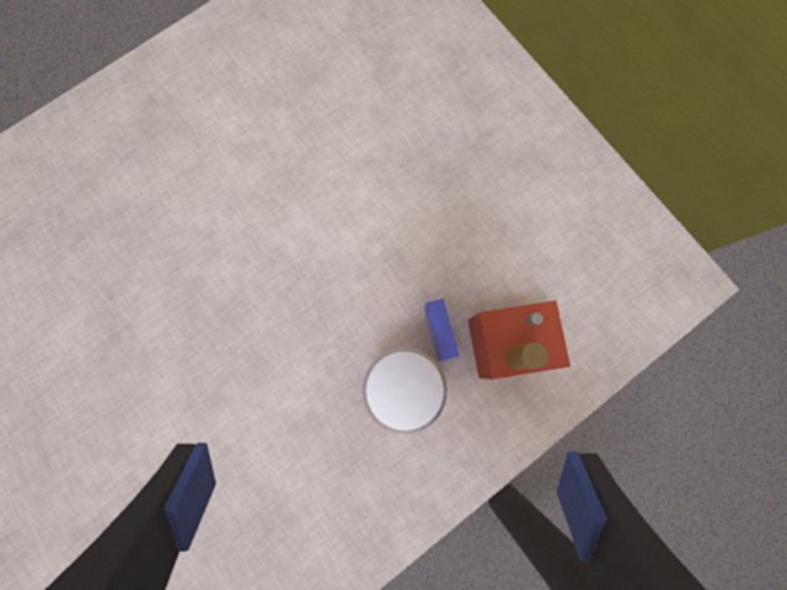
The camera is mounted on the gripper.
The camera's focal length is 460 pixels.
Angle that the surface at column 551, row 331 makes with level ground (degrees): 0
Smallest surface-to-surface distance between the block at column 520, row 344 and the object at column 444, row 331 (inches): 1
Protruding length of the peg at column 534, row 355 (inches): 2
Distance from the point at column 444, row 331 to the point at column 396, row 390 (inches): 4
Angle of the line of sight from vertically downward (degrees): 9
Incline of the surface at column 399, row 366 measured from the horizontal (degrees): 0
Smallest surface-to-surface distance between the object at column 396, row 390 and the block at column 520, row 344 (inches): 2
